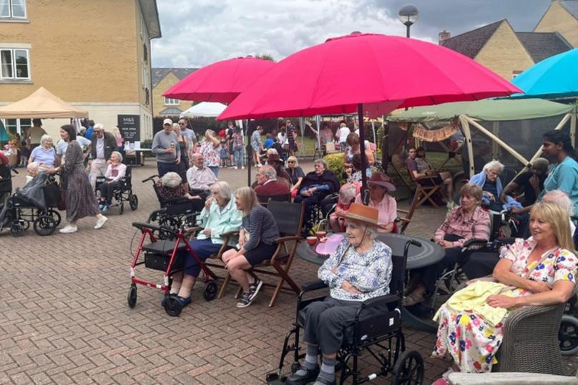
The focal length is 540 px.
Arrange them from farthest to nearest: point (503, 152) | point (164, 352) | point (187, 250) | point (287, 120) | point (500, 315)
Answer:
point (287, 120) > point (503, 152) > point (187, 250) > point (164, 352) > point (500, 315)

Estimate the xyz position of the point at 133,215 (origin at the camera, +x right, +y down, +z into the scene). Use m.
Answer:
(-3.35, 0.49, 11.43)

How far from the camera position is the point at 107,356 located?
14.6ft

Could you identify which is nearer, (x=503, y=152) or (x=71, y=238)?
(x=71, y=238)

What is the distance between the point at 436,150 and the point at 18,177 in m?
13.9

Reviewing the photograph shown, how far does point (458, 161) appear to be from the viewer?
41.8 feet

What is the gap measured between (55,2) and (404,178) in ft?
73.4

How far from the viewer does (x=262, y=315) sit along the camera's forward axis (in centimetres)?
536

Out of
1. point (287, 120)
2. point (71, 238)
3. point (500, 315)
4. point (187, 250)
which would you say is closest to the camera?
point (500, 315)

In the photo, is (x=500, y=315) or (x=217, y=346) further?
(x=217, y=346)

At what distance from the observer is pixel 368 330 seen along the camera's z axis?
3.55m

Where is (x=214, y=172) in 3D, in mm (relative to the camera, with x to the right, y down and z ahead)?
(-1645, -451, 11848)

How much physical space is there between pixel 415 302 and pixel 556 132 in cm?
292

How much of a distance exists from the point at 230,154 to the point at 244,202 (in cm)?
1856

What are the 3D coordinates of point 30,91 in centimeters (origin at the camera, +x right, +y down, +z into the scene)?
(-1324, -518, 2717)

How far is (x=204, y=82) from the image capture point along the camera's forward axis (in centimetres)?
799

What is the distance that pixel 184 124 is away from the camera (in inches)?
546

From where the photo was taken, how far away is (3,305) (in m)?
5.67

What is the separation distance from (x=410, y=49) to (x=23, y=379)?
3.90 meters

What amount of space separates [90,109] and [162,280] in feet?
77.0

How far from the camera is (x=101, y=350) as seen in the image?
456 centimetres

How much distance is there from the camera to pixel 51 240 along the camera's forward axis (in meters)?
8.96

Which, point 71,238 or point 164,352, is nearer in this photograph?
point 164,352
